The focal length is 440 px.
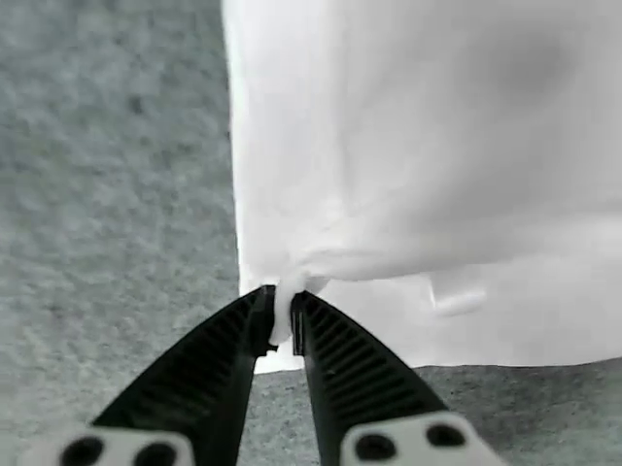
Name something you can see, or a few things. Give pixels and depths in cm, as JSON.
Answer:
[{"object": "grey table", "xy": [107, 146], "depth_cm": 10.6}, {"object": "white shirt", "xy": [419, 146], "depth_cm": 11.1}]

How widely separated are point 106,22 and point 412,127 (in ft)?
0.235

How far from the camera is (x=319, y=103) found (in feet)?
0.340

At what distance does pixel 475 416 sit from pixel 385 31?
0.181m

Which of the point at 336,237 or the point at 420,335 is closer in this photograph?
the point at 336,237

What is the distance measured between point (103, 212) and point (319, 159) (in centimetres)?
5.9

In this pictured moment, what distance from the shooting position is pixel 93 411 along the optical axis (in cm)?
17.7

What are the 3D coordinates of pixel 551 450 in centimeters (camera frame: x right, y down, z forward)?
(13.6, 12.0, 23.8)

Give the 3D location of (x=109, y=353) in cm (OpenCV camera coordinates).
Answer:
(-6.7, 4.4, 15.5)

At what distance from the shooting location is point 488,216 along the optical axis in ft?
0.409

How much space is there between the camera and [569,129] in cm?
11.1

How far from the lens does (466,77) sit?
10.3 centimetres

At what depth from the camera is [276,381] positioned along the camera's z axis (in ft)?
0.570

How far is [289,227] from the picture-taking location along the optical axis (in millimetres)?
124

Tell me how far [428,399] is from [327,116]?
2.59 inches

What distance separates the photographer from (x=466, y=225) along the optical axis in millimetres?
126

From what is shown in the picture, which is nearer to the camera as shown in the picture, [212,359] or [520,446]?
[212,359]

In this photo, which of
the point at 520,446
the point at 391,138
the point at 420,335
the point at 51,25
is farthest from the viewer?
the point at 520,446
